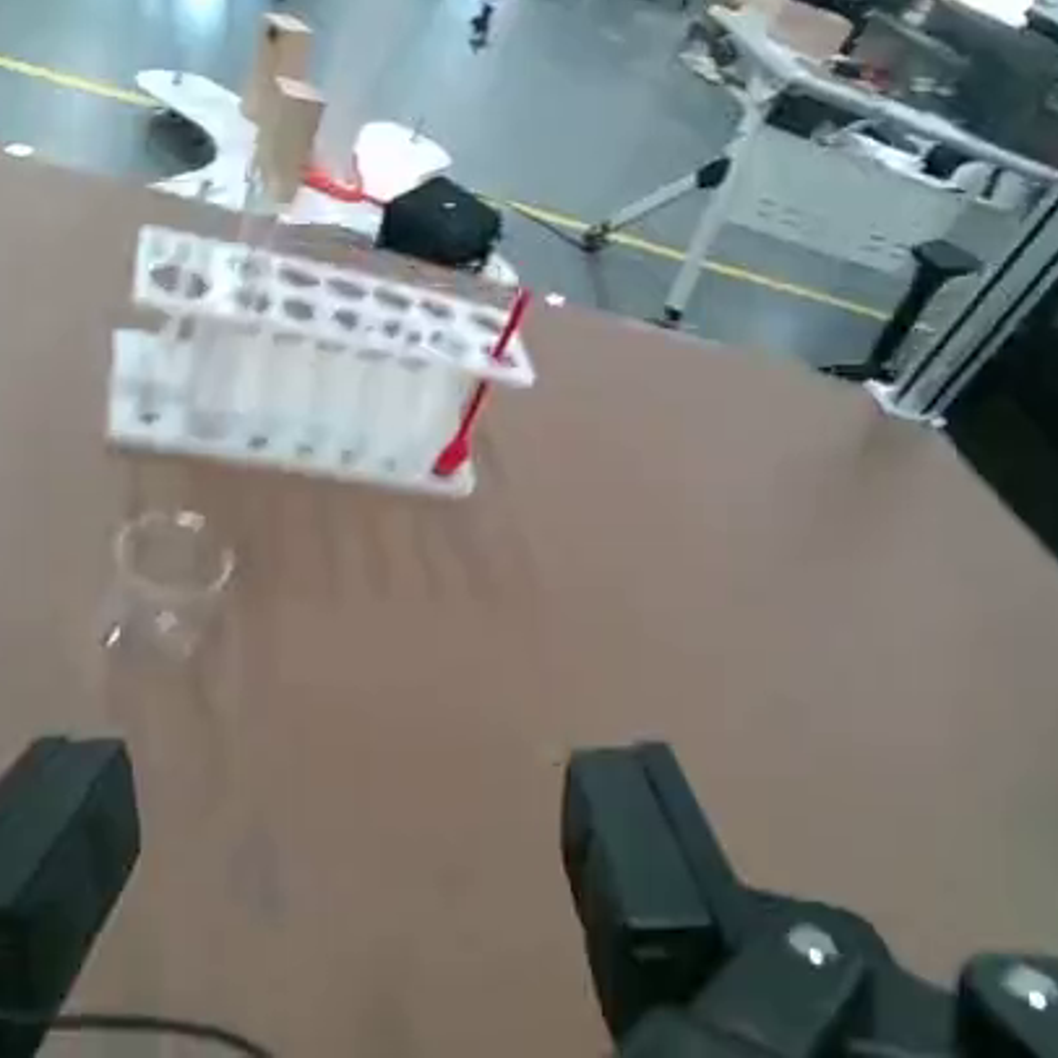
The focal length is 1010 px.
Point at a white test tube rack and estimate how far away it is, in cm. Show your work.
Pixel: (319, 368)
Edge pixels: (119, 332), (466, 402)
Size in pixels = √((466 − 119)² + (402 − 332)²) = 354 px
Physical size ≈ 21.5 cm
Depth = focal length × physical size / size in pixels = 1010 × 21.5 / 354 = 61.3 cm
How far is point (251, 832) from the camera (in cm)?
40.5
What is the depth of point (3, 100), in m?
2.401
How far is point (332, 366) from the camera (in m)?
0.567
